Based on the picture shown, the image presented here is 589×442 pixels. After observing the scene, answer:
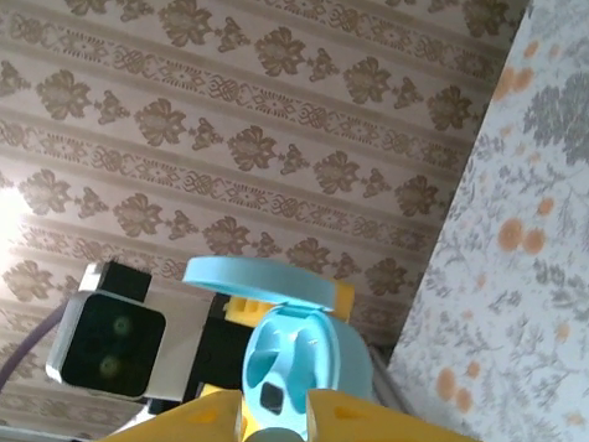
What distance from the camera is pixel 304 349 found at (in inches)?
6.00

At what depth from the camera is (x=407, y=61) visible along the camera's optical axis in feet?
2.369

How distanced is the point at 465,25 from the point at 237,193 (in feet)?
1.368

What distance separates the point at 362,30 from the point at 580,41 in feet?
0.909

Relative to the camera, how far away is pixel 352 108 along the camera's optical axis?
2.384ft

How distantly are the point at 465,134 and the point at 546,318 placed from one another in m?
0.361

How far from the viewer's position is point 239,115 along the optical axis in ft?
2.301

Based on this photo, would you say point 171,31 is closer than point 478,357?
No

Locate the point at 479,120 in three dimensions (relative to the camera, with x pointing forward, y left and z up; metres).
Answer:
(0.764, -0.285, 0.155)

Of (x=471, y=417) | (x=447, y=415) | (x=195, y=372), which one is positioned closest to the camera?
(x=195, y=372)

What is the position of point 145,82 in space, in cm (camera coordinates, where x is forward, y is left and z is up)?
(66.7, 20.8, 19.4)

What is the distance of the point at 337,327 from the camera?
5.58 inches

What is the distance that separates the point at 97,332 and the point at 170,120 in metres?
0.537

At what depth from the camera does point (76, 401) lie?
77.7 centimetres

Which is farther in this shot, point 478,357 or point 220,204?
point 220,204

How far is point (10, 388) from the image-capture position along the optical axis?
75.1cm

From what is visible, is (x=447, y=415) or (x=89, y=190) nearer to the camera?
(x=447, y=415)

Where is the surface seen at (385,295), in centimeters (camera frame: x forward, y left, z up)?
(81.6, -15.0, -12.4)

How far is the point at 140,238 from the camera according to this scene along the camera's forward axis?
723mm

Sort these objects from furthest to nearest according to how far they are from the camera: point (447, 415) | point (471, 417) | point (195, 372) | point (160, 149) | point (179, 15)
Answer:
point (160, 149)
point (179, 15)
point (447, 415)
point (471, 417)
point (195, 372)

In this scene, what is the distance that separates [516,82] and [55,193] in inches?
25.55

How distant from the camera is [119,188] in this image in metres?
0.699

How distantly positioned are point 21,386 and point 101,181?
370 millimetres
